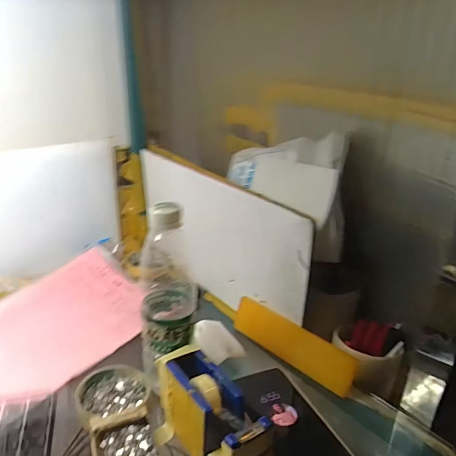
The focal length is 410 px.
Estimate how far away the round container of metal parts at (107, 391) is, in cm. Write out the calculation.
Endpoints: (75, 402), (146, 380)
Actual size ~ 8.7 cm
Size in the image = sqrt((146 - 75)**2 + (402 - 380)**2) = 74 px
Depth = focal length * actual size / size in the image = 410 * 8.7 / 74 = 48.2 cm
